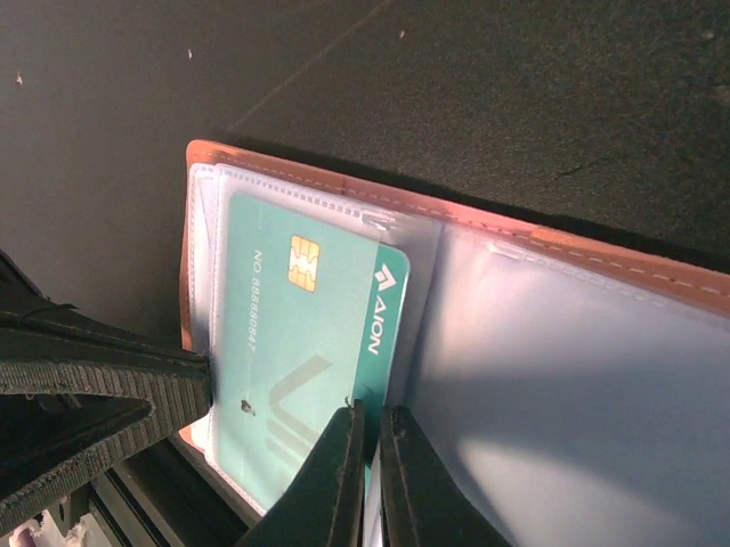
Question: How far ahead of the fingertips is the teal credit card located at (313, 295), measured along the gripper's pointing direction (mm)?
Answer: Roughly 14 mm.

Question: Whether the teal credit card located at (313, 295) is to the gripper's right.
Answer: no

